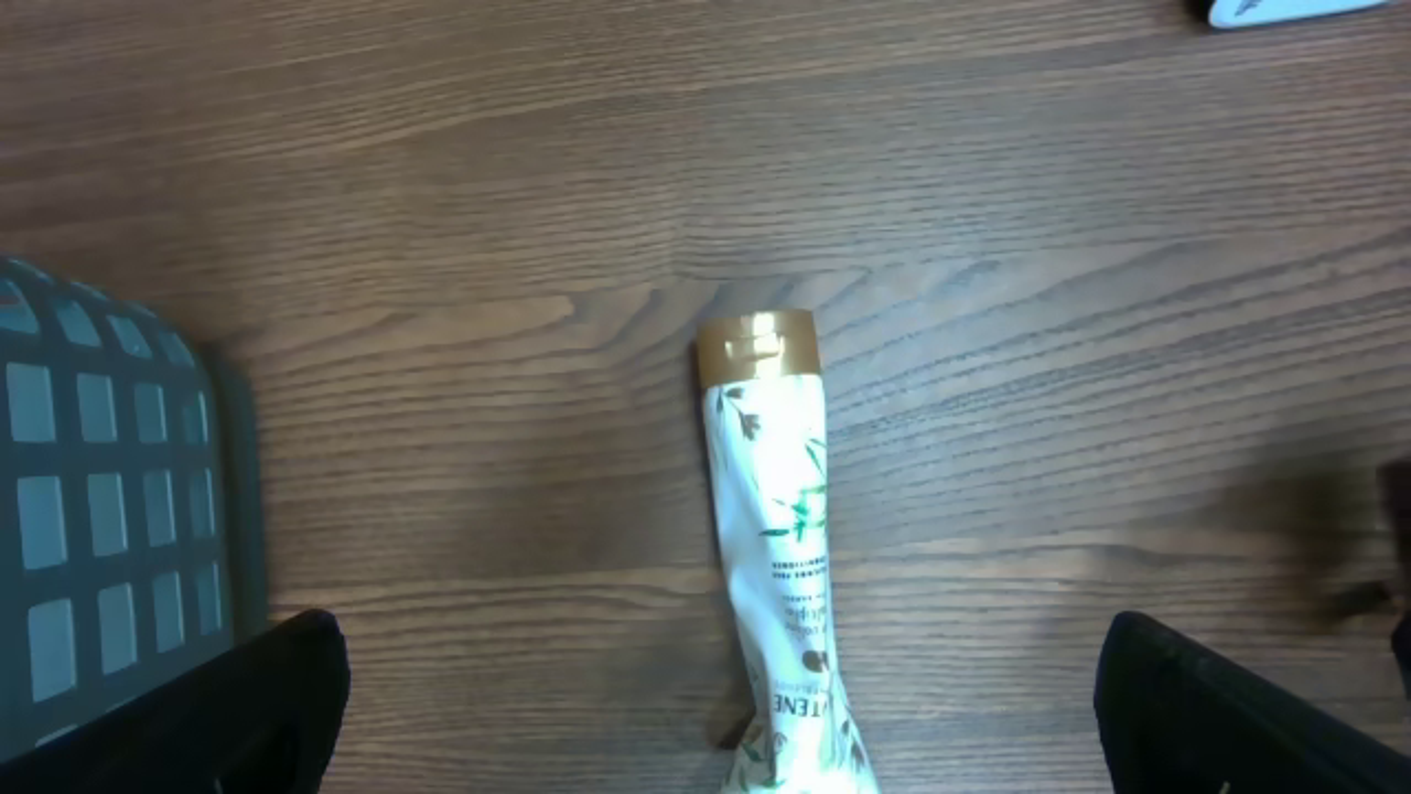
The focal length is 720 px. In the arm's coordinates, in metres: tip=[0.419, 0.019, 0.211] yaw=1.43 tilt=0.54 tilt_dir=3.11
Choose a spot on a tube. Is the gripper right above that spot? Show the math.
Tube: pixel (801, 753)
Spot straight below the gripper: (736, 528)
Gap right in the image ≈ 0.024 m
Gap up in the image ≈ -0.076 m
Image right, in the arm's axes = (cos(yaw), sin(yaw)) = (cos(1.43), sin(1.43)) = (0.140, 0.990)
Image up, in the arm's axes = (-sin(yaw), cos(yaw)) = (-0.990, 0.140)
Move = gap right × image right + gap up × image up = 0.024 × (0.140, 0.990) + (-0.076) × (-0.990, 0.140) = (0.079, 0.013) m
New position = tip + move = (0.419, 0.019) + (0.079, 0.013) = (0.498, 0.032) m
Distance to move = √(0.079² + 0.013²) = 0.080 m
Lined up (within 0.02 m)? 0.080 ≥ 0.02, so no
